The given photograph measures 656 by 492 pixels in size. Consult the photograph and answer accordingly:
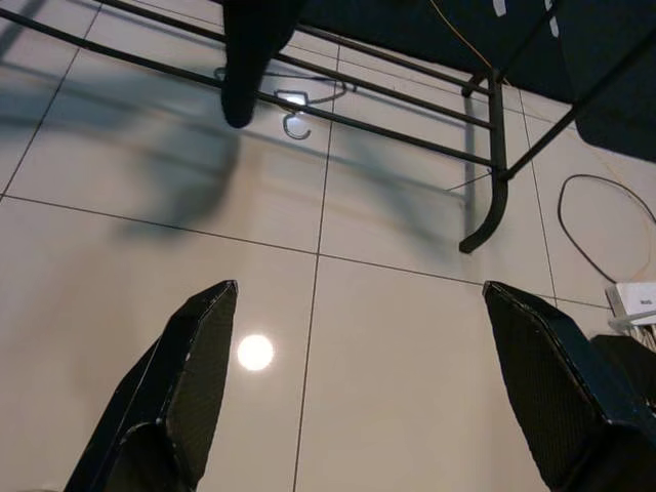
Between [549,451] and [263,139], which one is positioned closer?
[549,451]

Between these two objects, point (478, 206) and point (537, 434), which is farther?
point (478, 206)

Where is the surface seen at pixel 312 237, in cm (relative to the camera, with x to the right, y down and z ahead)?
(-2.9, -0.8, 84.1)

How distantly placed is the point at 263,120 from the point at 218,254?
13.24 inches

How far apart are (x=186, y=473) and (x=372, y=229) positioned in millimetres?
817

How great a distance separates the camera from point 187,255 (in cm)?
78.4

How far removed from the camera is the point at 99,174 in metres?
0.802

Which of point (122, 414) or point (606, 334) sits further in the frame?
point (606, 334)

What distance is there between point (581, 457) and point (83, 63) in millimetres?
1054

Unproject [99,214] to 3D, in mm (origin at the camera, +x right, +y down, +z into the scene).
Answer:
(-426, -50, 779)

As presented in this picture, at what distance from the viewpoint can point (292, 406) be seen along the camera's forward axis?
706 mm

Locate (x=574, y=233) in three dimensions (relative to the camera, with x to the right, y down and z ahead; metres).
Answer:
(0.623, -0.020, 1.034)

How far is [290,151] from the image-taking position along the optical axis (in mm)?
918

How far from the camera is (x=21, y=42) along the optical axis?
847mm

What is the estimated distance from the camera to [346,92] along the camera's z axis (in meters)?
1.037

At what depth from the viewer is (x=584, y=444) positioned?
0.069 m

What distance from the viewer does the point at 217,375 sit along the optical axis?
9.4 cm

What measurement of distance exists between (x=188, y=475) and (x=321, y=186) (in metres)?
0.836

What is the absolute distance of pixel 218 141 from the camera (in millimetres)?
883

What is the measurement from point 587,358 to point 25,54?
1.085m

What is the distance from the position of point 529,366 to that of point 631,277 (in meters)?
1.179
